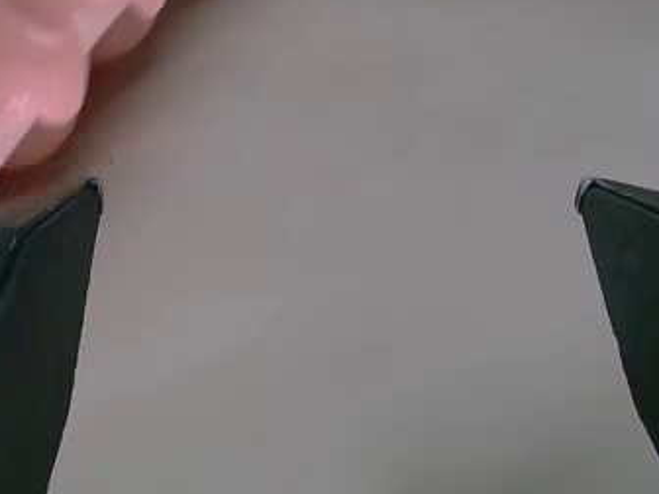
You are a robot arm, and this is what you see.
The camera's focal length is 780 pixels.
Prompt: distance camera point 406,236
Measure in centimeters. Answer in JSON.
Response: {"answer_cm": 18.9}

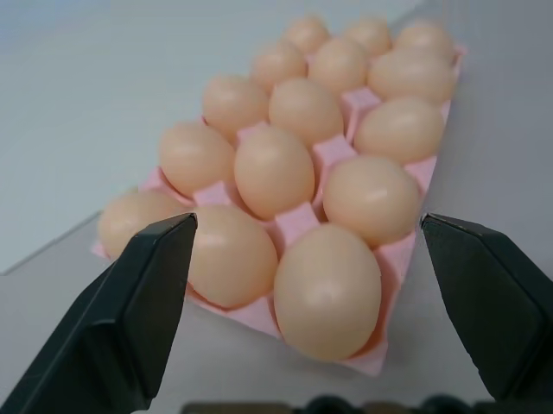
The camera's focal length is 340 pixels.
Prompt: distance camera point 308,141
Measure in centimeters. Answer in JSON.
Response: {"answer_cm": 17.2}

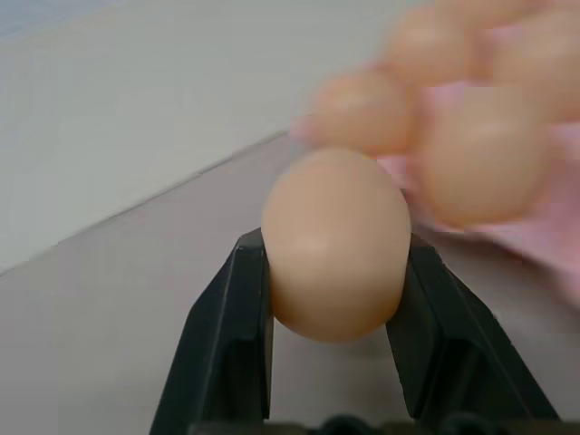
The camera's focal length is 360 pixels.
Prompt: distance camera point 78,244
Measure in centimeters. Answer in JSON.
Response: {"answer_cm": 16.3}

